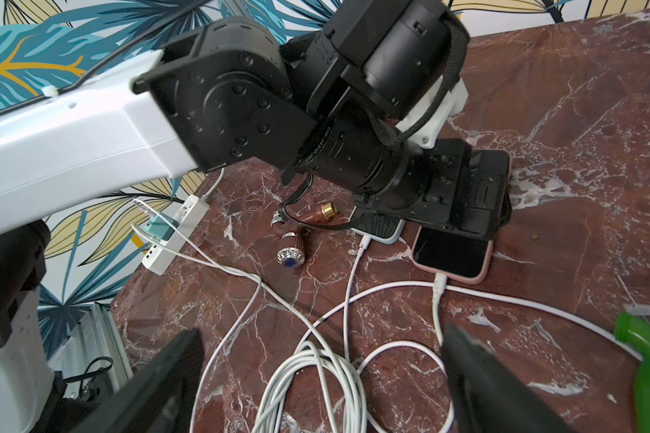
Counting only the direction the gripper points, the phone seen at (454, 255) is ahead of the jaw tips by 0.172 metres.
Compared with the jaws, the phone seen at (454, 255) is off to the right.
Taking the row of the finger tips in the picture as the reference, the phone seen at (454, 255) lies above it.
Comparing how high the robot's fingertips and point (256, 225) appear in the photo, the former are lower.
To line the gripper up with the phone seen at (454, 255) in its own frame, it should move 0.134 metres right and 0.111 metres down.
